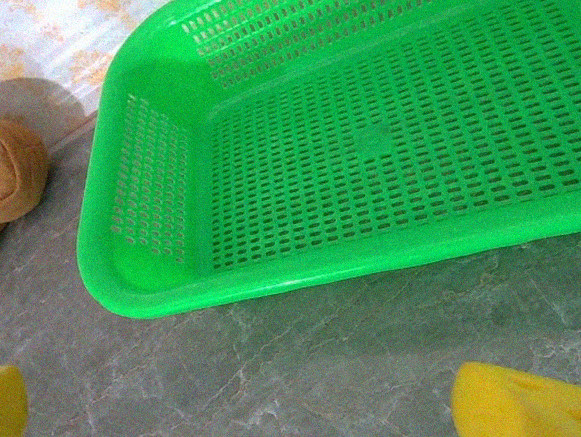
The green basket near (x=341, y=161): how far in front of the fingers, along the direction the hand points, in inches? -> 9.4 inches
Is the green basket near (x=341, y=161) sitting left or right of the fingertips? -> Right
